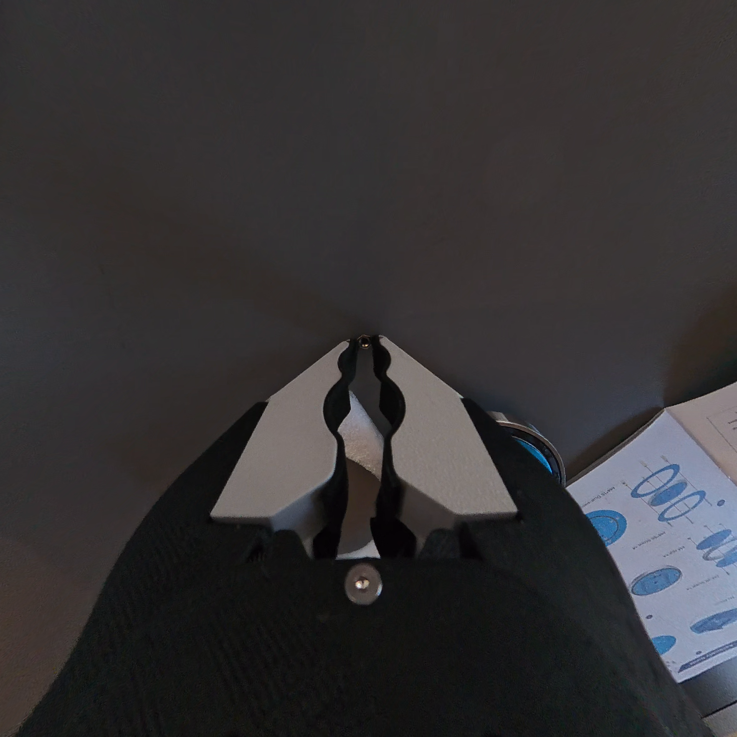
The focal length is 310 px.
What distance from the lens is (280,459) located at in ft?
0.25

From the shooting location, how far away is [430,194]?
13.1 centimetres

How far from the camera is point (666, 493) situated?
0.648 ft

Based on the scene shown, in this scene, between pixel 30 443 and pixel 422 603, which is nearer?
pixel 422 603

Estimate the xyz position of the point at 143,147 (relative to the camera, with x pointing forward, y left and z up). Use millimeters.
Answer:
(121, 88, 86)

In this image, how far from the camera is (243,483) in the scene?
7.1 cm

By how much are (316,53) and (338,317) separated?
0.318ft

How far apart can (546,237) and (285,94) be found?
0.12 meters

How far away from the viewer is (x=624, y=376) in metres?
0.17

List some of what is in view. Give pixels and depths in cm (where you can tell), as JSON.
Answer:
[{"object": "small hex-socket screw", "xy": [364, 341], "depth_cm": 15.5}, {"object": "disc", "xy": [536, 452]}]

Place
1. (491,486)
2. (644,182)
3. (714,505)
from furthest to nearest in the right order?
(714,505)
(644,182)
(491,486)

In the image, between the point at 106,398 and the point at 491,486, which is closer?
the point at 491,486

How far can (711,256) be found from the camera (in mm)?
144

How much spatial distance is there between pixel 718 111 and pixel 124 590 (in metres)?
0.24

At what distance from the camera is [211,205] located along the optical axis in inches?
5.09

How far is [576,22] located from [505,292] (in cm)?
9.6

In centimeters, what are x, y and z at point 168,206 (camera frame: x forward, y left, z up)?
(12.9, 8.3, 6.7)

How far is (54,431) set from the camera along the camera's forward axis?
0.550ft
